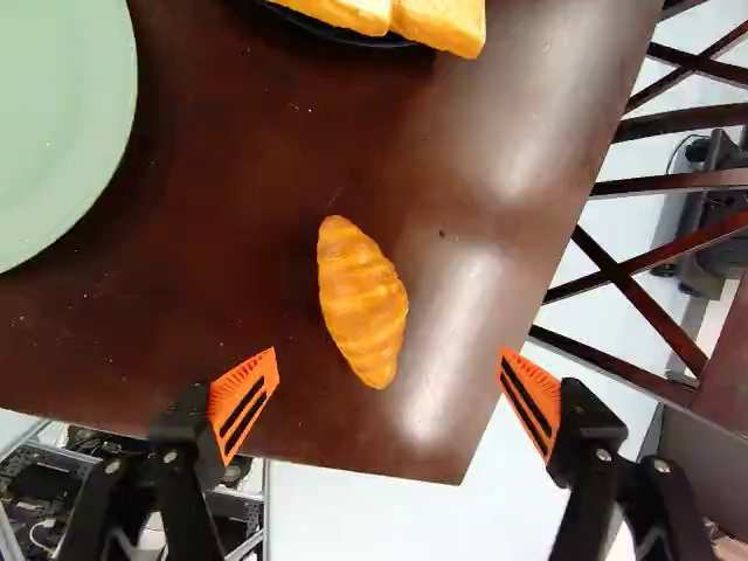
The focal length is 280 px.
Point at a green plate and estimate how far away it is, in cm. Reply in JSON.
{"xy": [87, 99], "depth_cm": 15.0}
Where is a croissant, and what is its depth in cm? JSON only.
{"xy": [362, 291], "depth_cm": 19.8}
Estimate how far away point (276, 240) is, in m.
0.212
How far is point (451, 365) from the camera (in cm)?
28.8
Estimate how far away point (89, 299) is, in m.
0.177
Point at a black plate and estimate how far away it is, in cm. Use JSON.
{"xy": [333, 34], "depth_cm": 19.2}
